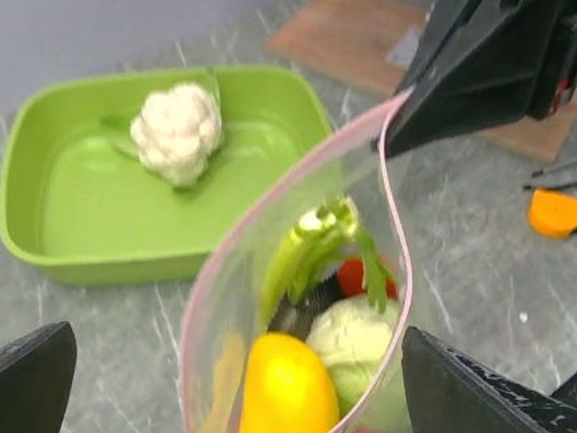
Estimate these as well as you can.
In which direction and by how much should the end effector translate sideways to align with the yellow fruit, in centimeters? Answer in JSON. Count right as positive.
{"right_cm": 2.3}
Tell me how far into the scene the yellow fruit sits, measured from the camera. Give it in centimeters. Answer in JSON.
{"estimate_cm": 31.4}
